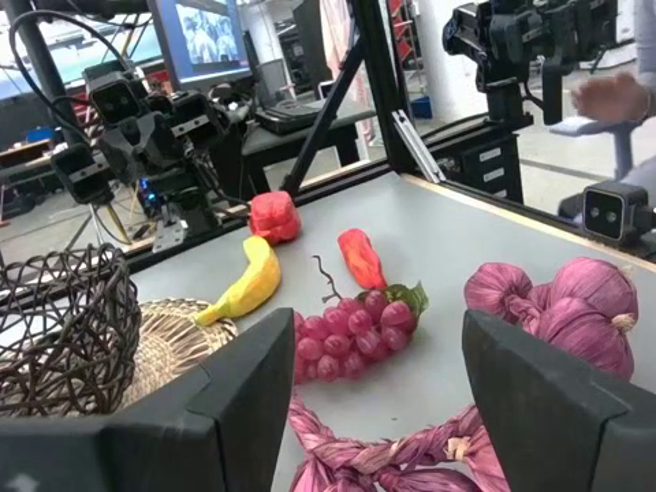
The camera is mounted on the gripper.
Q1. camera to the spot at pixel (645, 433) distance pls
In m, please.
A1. 0.05 meters

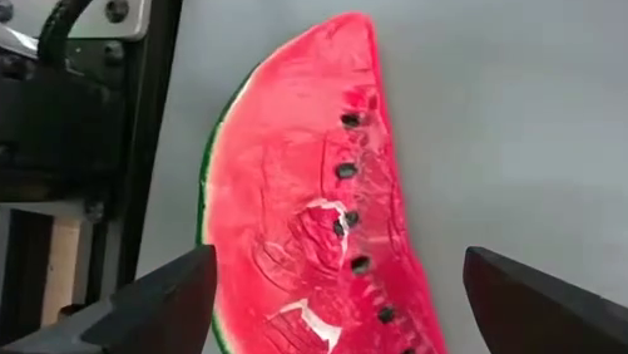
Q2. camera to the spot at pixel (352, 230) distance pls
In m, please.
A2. 0.12 meters

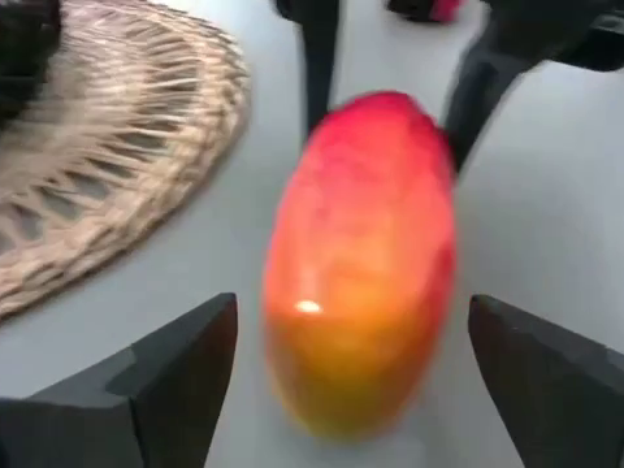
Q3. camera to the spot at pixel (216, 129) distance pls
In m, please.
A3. 0.23 meters

